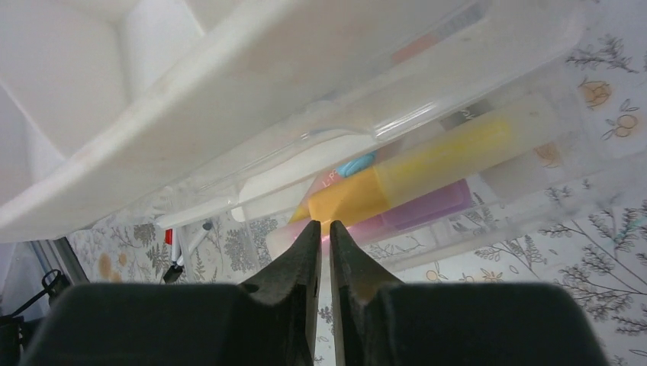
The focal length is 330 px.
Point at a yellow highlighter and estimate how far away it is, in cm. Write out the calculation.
Pixel: (367, 188)
Endpoints: (310, 216), (554, 112)
Apparent size = sqrt((554 - 310)^2 + (216 - 112)^2) = 265 px
Physical size: about 12.8 cm
Depth = focal length * physical size / apparent size = 330 * 12.8 / 265 = 15.9 cm
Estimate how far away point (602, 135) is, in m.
0.204
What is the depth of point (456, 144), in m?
0.147
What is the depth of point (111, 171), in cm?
8.8
